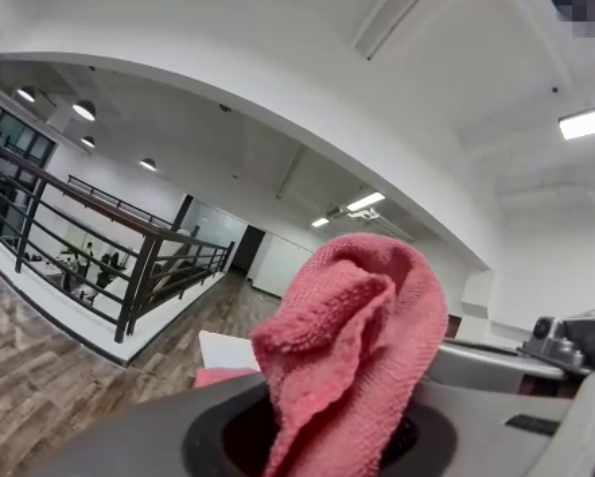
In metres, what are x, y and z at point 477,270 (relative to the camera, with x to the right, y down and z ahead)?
(2.441, 0.372, 2.152)

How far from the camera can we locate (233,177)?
609.3 cm

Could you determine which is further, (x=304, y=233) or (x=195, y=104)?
(x=304, y=233)

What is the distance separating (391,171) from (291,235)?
16.525ft

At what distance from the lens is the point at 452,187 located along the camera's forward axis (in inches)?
73.24

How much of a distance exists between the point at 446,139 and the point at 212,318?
3773 millimetres

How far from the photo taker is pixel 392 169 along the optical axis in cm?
165.9

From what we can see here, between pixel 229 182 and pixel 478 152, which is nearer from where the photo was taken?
pixel 478 152

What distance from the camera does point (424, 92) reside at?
177.2 cm

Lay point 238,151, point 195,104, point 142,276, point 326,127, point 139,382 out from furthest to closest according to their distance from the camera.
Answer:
point 238,151 → point 195,104 → point 326,127 → point 142,276 → point 139,382

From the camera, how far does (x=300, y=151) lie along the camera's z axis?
405.1 centimetres

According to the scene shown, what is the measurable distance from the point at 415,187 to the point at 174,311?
289.5 cm

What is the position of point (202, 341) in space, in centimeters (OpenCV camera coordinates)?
(-33.8, 35.2, 62.1)

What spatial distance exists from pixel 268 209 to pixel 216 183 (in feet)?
5.966

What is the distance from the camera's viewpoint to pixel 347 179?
427.6 cm

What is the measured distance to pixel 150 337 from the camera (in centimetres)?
138.6

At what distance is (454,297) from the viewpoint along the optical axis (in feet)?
8.590

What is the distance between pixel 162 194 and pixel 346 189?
570.3 cm

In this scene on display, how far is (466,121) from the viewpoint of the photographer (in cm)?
176.8

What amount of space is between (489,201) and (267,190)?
570.2cm

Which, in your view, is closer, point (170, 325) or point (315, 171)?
point (170, 325)

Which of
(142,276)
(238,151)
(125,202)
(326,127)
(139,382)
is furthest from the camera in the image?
(125,202)

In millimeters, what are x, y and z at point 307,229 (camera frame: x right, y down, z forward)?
(333, -295, 6664)
